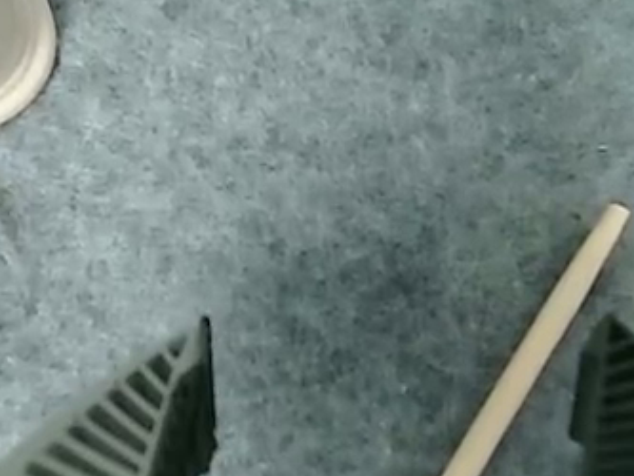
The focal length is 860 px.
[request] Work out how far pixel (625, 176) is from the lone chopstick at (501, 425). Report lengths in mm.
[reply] approximately 52 mm
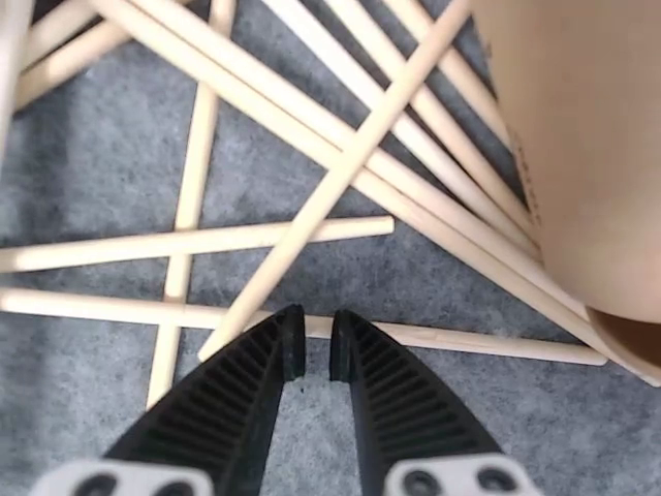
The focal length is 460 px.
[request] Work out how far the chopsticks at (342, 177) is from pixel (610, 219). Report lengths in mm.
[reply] approximately 59 mm
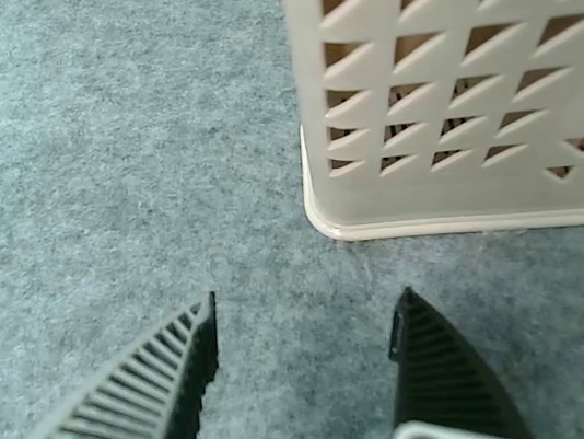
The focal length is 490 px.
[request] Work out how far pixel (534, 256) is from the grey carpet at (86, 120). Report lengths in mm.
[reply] approximately 199 mm
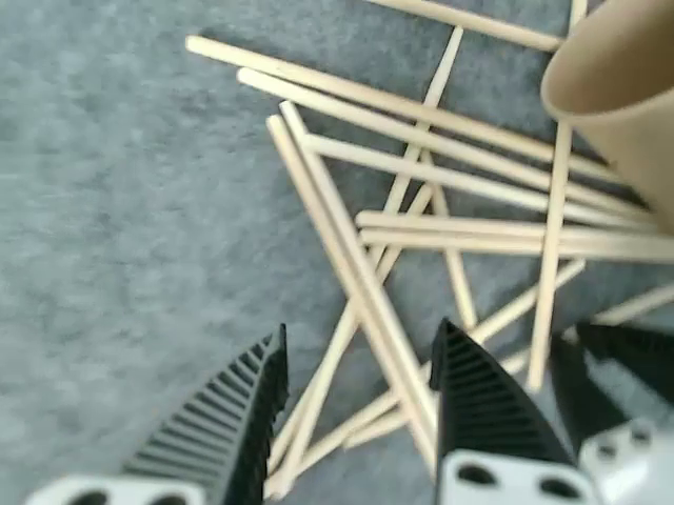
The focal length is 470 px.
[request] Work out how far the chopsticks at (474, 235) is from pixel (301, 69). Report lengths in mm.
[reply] approximately 92 mm
